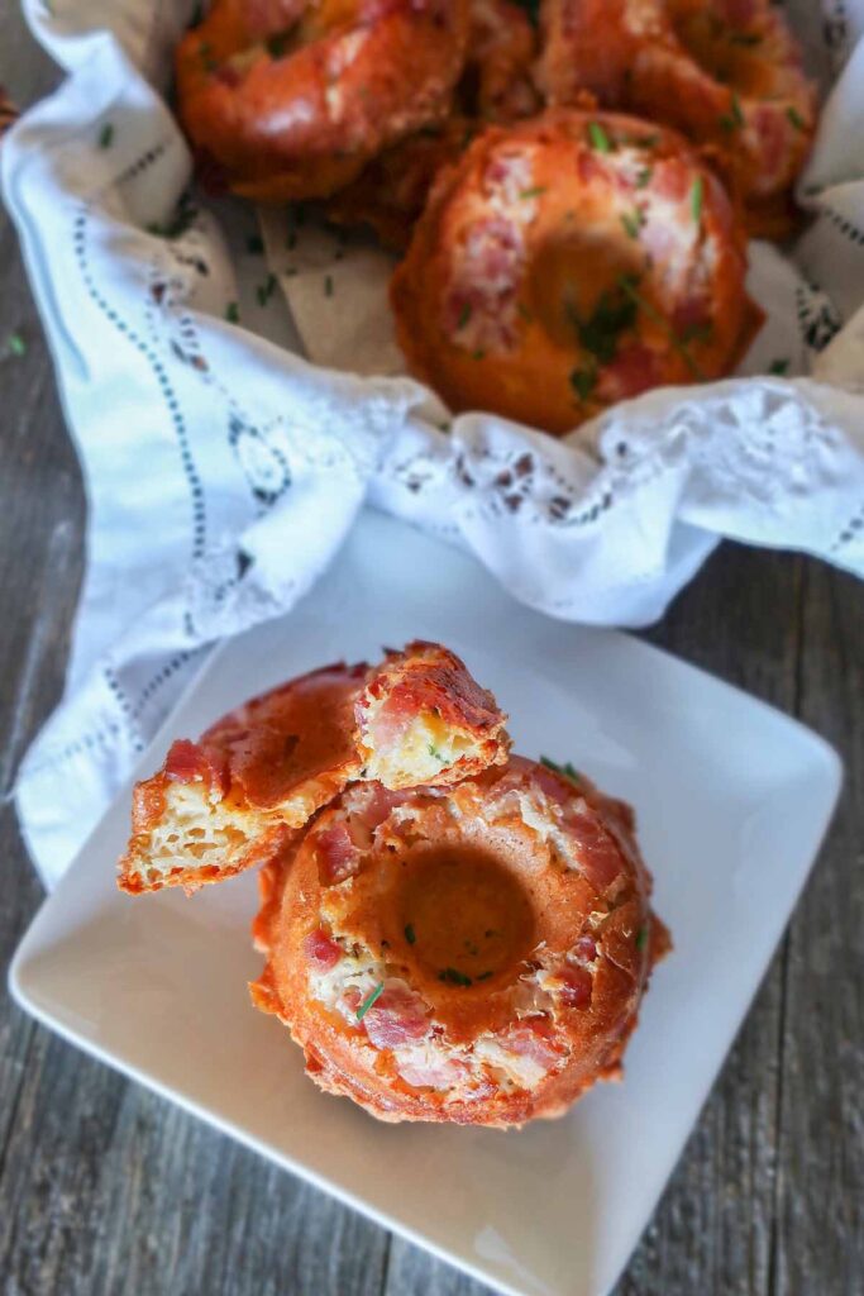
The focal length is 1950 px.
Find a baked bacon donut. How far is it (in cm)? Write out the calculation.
Pixel: (462, 943)
Opposite edges: (252, 986), (648, 909)
Size in the image = √((648 − 252)² + (986 − 909)²) = 403 px
Physical size ≈ 8.3 cm
Distance = focal length × physical size ÷ size in the image = 1950 × 8.3 ÷ 403 = 40.2 cm
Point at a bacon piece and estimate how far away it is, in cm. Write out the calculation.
Pixel: (593, 848)
Opposite edges: (578, 810), (610, 885)
Size in the image = √((610 − 578)² + (885 − 810)²) = 82 px
Physical size ≈ 1.7 cm
Distance = focal length × physical size ÷ size in the image = 1950 × 1.7 ÷ 82 = 40.4 cm
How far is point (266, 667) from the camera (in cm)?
46.7
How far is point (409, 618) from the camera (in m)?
0.471
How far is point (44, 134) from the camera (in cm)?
46.5
